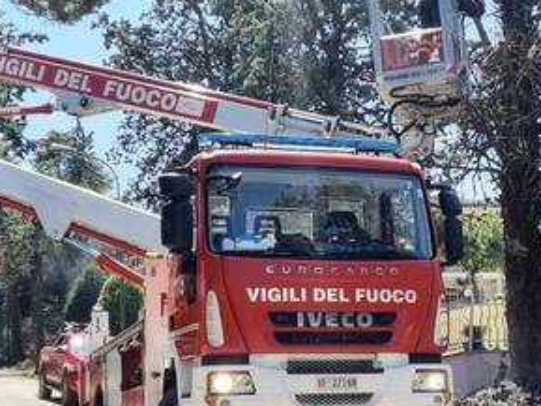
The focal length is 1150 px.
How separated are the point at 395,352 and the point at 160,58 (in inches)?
750

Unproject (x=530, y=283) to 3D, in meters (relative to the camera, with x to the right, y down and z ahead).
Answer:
(3.08, 0.95, 13.50)

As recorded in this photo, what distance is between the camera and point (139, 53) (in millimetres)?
27350

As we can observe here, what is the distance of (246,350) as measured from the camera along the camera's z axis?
8875 millimetres

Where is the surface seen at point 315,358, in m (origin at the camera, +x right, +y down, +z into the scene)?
(0.35, 1.23, 9.01)

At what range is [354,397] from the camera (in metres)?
9.03

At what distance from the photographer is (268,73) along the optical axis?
22.0 metres

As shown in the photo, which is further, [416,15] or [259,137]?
[416,15]

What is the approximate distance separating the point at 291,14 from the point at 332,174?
1381cm

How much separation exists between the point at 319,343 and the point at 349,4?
15.4 metres

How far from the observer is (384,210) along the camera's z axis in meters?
9.65

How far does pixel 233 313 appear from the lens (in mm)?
8881

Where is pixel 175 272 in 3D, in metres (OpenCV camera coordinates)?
(-0.82, 0.60, 9.86)

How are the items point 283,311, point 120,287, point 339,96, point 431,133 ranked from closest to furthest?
point 283,311 → point 431,133 → point 339,96 → point 120,287

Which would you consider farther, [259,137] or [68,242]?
[68,242]

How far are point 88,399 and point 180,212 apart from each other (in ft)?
22.9

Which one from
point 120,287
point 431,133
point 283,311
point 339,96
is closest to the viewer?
point 283,311

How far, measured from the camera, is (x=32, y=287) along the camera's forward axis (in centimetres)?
5605

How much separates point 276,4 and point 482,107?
11445 millimetres

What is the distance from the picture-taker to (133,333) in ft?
39.4

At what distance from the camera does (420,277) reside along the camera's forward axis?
9392mm

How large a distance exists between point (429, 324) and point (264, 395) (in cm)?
156

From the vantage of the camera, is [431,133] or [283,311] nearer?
[283,311]
